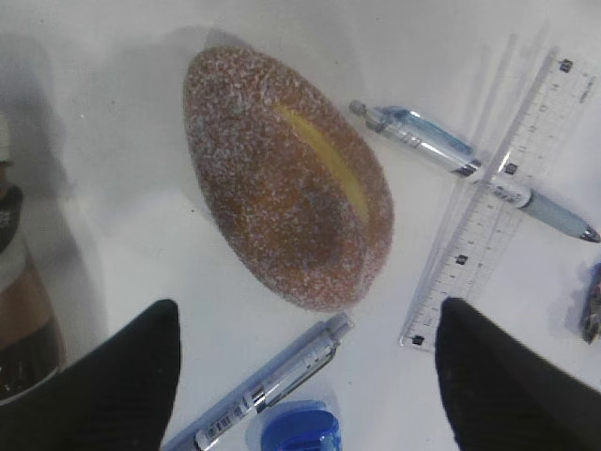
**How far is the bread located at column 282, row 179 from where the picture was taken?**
About 5.7 in

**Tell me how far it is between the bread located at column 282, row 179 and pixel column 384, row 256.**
About 2.3 in

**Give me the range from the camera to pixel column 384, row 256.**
About 7.0 in

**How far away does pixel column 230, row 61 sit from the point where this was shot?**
About 6.1 in

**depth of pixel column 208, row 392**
About 8.8 in

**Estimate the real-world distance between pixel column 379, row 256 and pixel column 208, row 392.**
About 4.5 in

